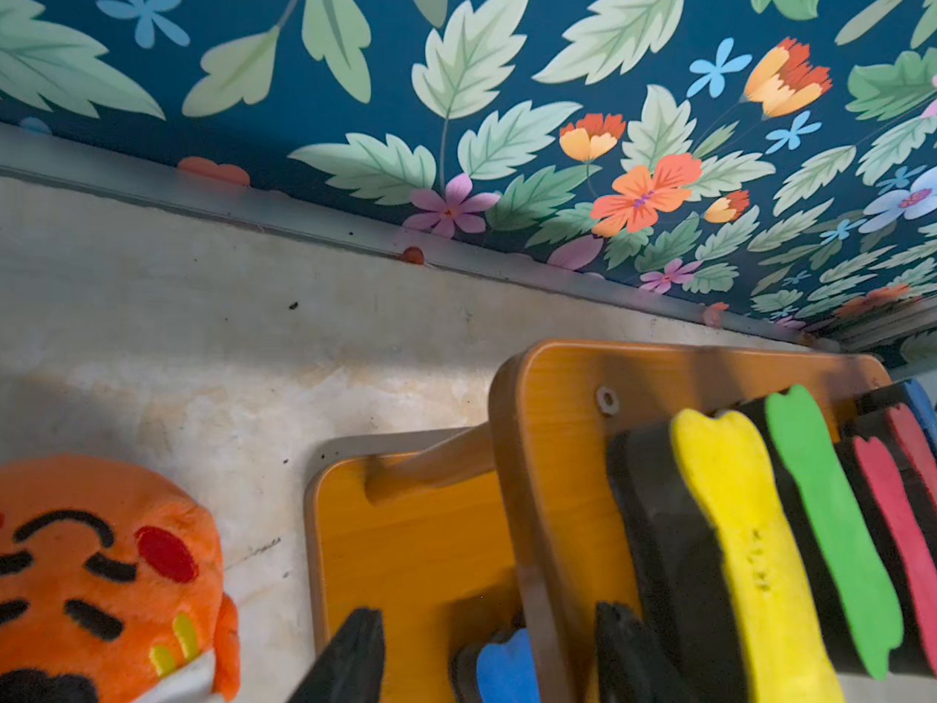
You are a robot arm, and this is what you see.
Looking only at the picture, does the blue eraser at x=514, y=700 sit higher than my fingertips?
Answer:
nope
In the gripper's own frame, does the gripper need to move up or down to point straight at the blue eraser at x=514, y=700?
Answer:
down
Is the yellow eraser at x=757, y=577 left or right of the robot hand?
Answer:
right
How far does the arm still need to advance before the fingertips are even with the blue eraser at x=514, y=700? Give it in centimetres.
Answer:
6.6 centimetres
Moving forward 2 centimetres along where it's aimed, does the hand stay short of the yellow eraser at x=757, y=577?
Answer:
nope
